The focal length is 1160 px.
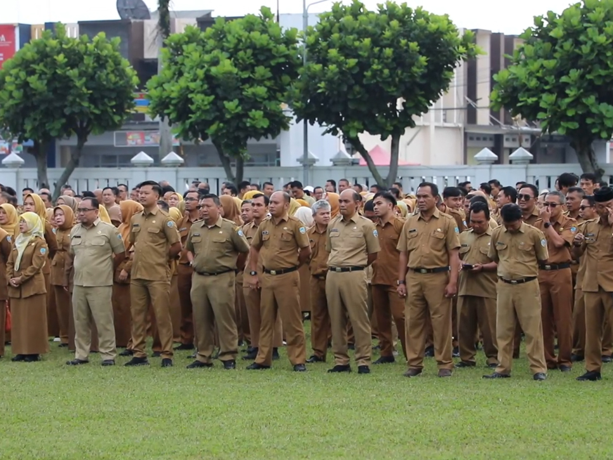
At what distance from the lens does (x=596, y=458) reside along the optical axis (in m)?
7.91

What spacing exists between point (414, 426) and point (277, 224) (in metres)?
3.97

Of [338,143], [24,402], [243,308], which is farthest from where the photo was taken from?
[338,143]

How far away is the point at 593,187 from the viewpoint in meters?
16.1

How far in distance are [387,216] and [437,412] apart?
174 inches

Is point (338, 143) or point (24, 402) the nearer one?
point (24, 402)

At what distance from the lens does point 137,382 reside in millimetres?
11446

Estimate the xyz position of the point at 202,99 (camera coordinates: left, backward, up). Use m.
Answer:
(2.54, -28.35, 3.20)

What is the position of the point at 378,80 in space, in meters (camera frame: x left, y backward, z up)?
(-1.72, -27.73, 3.56)

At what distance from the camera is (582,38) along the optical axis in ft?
83.3

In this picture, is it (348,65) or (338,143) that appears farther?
(338,143)

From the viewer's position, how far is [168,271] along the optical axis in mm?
13035

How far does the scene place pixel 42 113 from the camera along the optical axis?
30.7 meters

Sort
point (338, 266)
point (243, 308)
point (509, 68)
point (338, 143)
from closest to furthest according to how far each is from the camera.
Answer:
point (338, 266)
point (243, 308)
point (509, 68)
point (338, 143)

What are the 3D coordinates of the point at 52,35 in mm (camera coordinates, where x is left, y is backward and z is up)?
(7286, -33209, 5593)

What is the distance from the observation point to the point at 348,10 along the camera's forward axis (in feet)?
94.7

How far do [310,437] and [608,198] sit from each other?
4.22m

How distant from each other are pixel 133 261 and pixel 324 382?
285 centimetres

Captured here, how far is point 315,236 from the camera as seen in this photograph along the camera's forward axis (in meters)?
13.6

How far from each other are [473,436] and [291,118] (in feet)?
72.0

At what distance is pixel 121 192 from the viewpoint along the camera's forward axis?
61.6 feet

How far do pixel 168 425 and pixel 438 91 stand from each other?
2068 centimetres

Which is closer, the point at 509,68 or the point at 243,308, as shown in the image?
the point at 243,308
